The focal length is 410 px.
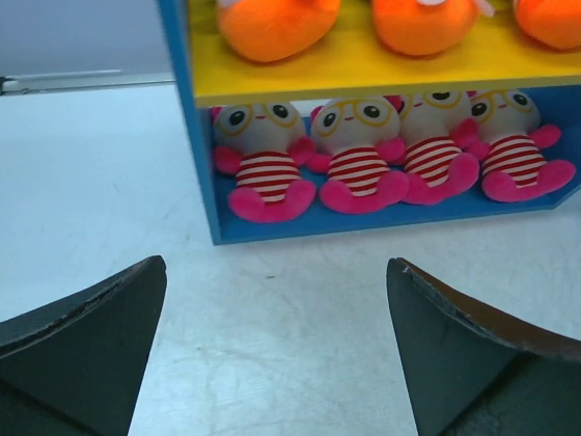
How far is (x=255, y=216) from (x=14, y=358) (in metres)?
0.45

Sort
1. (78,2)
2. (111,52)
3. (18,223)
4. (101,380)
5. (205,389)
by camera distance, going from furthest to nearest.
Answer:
(111,52), (78,2), (18,223), (205,389), (101,380)

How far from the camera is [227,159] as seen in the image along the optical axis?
0.52m

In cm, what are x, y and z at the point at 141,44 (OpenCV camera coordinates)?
(-23.9, -27.9, 65.1)

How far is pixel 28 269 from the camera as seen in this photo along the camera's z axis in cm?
51.1

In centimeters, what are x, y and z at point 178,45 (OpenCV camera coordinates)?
(-7.2, -11.2, 26.3)

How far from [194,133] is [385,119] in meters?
0.29

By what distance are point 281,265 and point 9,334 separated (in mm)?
465

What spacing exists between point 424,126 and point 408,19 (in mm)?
283

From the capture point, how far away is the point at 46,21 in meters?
0.59

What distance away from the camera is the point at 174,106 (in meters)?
0.65

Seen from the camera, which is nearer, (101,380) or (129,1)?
(101,380)

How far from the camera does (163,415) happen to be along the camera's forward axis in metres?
0.45

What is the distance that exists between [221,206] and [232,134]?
96 mm

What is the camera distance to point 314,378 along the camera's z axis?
0.47 meters

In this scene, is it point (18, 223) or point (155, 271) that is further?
point (18, 223)

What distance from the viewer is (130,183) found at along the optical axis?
580 mm

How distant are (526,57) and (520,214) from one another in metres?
0.32

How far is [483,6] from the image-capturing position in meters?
0.29

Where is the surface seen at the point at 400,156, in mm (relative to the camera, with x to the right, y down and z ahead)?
(155, -87, 571)

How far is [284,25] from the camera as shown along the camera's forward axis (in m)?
0.28

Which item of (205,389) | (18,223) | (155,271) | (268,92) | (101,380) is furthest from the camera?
(18,223)

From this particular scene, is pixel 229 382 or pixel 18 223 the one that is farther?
pixel 18 223
